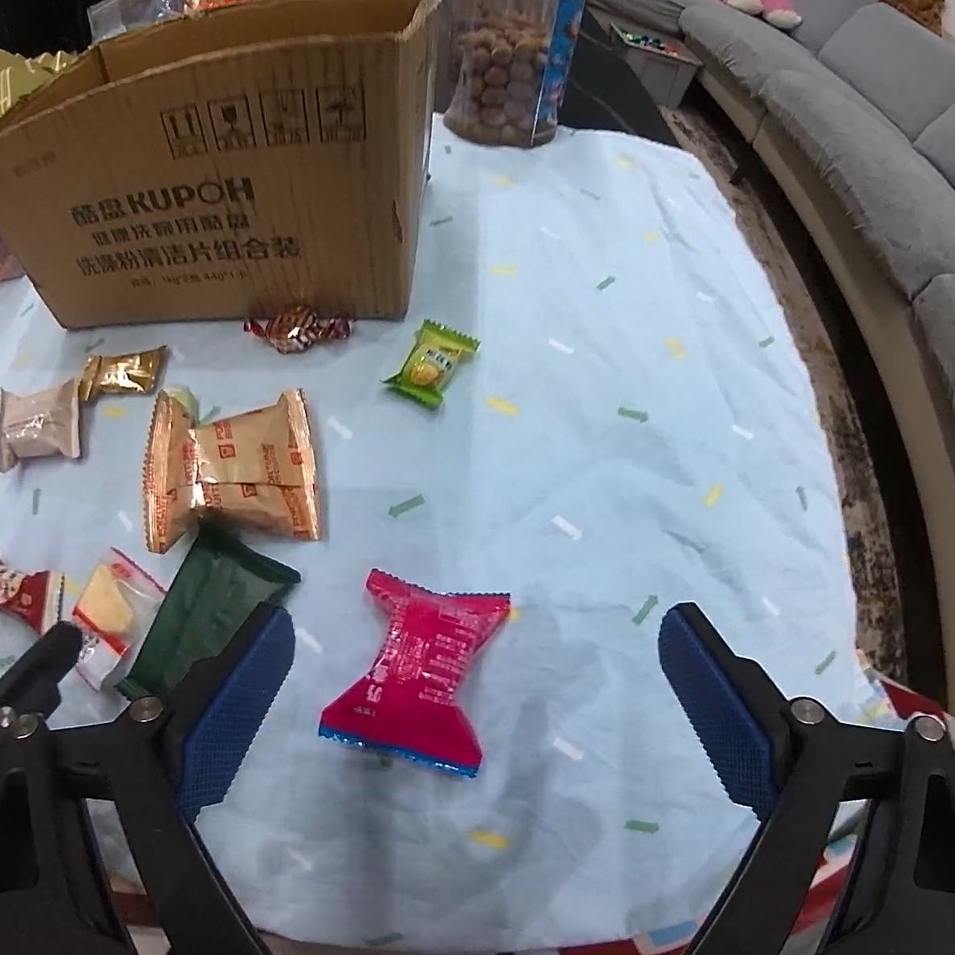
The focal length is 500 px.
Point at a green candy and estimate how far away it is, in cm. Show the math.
Location: (431, 366)
Endpoints: (410, 350), (452, 376)
Size in the image = √((452 − 410)² + (376 − 350)²) = 49 px
Physical size ≈ 2.3 cm
Depth = focal length × physical size / size in the image = 500 × 2.3 / 49 = 23.5 cm
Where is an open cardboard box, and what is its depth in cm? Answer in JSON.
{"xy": [228, 185], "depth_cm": 16.0}
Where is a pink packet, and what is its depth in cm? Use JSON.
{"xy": [428, 667], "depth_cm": 15.4}
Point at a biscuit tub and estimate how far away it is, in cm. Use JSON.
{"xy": [510, 61], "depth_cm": 27.1}
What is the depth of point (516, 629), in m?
0.191
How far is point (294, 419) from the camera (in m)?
0.205
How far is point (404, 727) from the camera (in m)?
0.150
